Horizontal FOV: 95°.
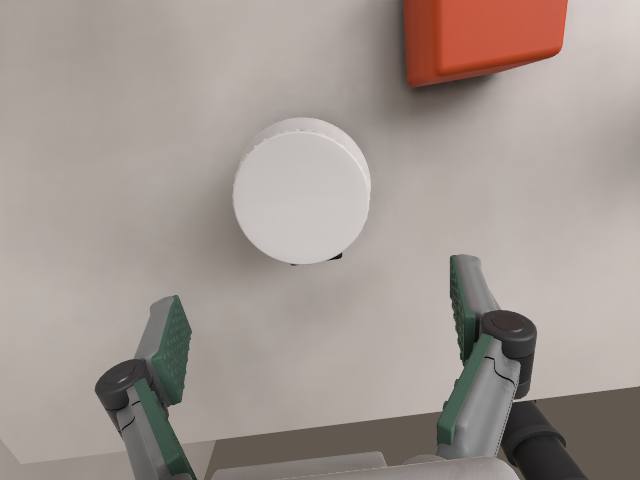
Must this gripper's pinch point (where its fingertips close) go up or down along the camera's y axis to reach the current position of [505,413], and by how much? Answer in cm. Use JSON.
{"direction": "down", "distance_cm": 1.7}

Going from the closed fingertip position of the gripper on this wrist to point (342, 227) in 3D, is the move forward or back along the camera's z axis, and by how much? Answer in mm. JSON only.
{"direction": "back", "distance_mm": 32}

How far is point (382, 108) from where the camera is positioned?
190 millimetres

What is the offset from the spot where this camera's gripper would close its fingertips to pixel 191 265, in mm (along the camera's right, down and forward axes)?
(-97, -9, 73)

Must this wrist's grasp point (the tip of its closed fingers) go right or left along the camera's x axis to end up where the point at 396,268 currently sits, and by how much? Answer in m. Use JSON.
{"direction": "right", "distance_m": 0.063}

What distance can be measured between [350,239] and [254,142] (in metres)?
0.06

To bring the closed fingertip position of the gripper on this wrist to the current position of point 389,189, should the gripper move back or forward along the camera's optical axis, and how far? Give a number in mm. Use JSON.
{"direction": "forward", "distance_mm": 53}

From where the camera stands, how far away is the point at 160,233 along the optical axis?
219 mm

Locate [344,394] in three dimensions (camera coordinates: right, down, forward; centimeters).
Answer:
(2.3, 14.6, 27.9)

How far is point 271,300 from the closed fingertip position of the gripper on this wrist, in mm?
95

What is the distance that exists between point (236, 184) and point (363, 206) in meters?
0.05

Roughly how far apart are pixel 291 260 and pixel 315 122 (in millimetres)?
62

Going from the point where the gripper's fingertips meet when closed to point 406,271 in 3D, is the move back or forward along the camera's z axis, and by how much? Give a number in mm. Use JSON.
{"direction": "forward", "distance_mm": 77}

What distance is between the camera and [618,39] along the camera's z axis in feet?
0.58

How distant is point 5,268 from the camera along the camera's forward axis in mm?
228

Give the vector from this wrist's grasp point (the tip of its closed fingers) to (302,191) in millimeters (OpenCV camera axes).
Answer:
(-4, -48, -38)

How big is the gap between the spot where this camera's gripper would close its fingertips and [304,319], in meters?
0.10

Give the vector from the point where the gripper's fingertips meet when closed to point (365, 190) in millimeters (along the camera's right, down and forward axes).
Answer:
(21, -49, -37)

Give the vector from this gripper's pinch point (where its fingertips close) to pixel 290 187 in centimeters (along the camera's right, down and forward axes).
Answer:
(-0.9, -5.0, -3.8)

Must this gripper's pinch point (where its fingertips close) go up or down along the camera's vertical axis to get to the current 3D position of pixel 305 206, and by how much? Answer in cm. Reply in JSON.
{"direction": "up", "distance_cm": 4.2}
